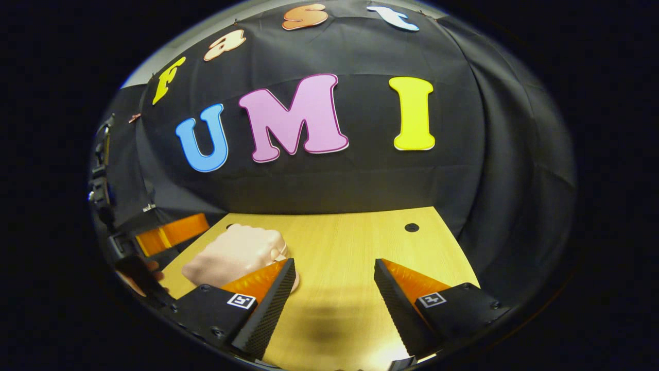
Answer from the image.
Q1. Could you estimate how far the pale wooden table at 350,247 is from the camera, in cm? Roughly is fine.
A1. Approx. 52 cm

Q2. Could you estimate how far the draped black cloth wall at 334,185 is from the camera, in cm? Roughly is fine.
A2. Approx. 63 cm

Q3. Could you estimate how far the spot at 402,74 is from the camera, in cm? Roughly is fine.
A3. Approx. 38 cm

